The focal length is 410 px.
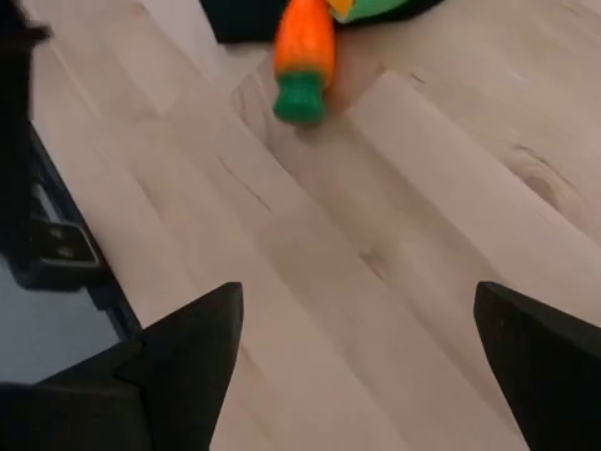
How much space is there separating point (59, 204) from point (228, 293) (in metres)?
0.316

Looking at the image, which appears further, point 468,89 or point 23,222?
point 468,89

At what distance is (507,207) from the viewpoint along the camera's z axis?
0.683ft

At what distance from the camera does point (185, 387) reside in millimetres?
73

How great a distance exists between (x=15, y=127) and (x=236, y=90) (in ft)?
0.563

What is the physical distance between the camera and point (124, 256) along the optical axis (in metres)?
0.310

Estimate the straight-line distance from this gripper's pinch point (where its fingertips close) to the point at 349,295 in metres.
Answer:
0.127

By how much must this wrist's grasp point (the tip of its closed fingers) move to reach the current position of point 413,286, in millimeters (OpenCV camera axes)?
(45, 14, 111)

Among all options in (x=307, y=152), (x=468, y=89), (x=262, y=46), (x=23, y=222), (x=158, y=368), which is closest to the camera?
(x=158, y=368)

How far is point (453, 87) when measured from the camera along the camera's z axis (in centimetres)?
23.3

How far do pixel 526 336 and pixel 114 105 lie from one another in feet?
1.165

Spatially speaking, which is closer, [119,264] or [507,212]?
[507,212]

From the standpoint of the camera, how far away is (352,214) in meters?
0.243

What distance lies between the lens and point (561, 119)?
20.6cm

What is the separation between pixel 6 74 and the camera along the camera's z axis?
141 mm

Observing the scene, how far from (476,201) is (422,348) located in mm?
85

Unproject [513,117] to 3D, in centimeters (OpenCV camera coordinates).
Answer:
(11.8, -6.0, 21.6)

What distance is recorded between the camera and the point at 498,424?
0.623 ft

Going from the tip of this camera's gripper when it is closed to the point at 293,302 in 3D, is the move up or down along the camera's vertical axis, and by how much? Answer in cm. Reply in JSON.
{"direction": "down", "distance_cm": 2.7}

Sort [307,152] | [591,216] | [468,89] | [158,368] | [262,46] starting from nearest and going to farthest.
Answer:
[158,368]
[591,216]
[468,89]
[307,152]
[262,46]

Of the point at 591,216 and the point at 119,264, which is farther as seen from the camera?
the point at 119,264

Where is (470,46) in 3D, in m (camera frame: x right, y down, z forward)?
(0.101, -0.106, 0.234)

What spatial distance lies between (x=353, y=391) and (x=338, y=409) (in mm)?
13

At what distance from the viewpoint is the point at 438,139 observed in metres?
0.230

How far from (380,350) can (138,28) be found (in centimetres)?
32.7

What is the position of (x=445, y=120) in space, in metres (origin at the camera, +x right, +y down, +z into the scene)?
(0.084, -0.061, 0.231)

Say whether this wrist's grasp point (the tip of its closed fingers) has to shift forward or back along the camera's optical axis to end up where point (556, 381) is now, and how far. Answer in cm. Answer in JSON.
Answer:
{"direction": "back", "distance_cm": 3.5}
